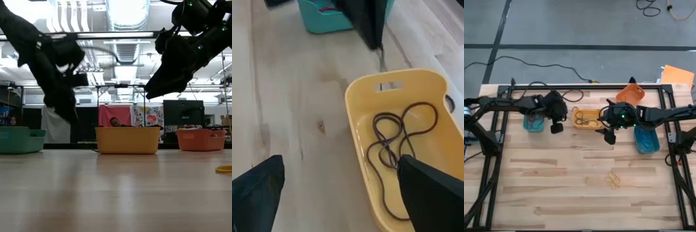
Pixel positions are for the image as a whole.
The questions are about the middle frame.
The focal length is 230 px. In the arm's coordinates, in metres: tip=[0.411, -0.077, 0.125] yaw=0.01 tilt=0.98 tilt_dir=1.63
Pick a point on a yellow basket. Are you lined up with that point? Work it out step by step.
Yellow basket: at (409, 144)
Where the gripper would land if it went straight down: (344, 228)
Gap right in the picture ≈ 0.073 m
Gap up in the picture ≈ 0.081 m
Picture right, in the arm's axes = (cos(yaw), sin(yaw)) = (cos(0.01), sin(0.01)) = (1.000, 0.010)
Picture up, in the arm's axes = (-sin(yaw), cos(yaw)) = (-0.010, 1.000)
Move = gap right * picture right + gap up * picture up = 0.073 * (1.000, 0.010) + 0.081 * (-0.010, 1.000) = (0.072, 0.082) m
New position = tip + move = (0.411, -0.077) + (0.072, 0.082) = (0.483, 0.005) m
Distance to move = sqrt(0.072^2 + 0.082^2) = 0.109 m
Lined up (within 0.02 m)? 0.109 >= 0.02, so no
